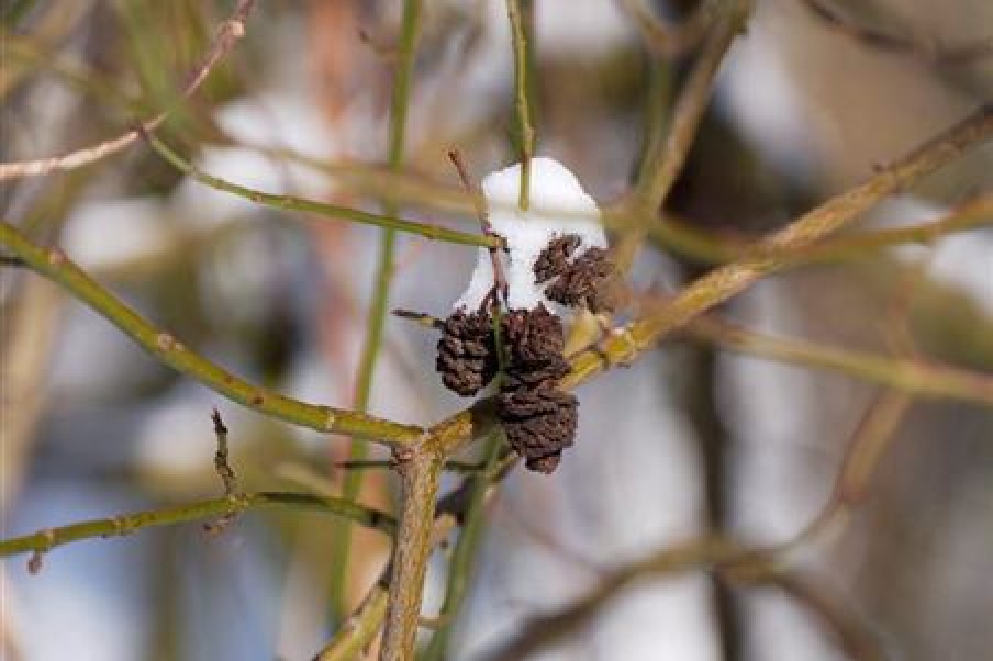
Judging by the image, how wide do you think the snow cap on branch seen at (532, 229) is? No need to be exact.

24 millimeters

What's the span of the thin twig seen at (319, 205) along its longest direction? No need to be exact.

59 millimeters

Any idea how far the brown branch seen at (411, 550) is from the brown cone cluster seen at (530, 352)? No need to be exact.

40 millimeters

